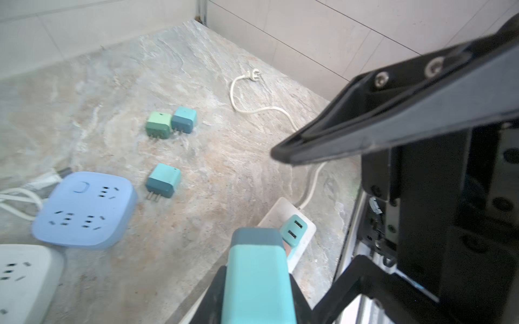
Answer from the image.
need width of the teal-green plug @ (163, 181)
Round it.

That'd be about 5 cm.

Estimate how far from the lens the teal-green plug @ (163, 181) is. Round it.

Around 30 cm.

